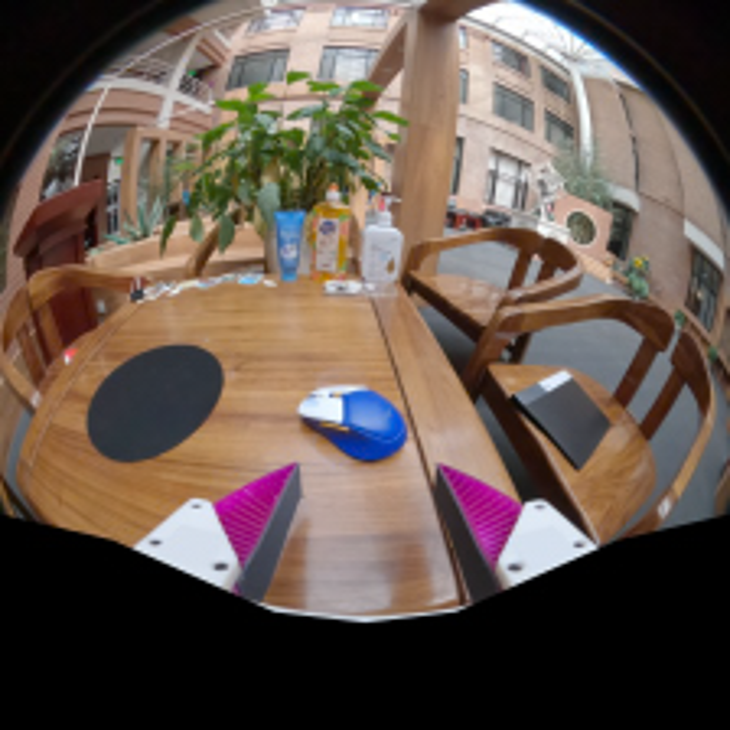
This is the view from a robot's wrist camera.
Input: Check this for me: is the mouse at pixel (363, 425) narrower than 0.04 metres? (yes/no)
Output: No
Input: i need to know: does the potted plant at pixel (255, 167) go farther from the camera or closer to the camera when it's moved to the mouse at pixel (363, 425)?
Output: Closer
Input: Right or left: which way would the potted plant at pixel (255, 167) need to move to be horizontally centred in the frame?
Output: Right
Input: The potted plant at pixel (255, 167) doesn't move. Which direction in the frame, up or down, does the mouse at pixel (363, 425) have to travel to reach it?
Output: Up
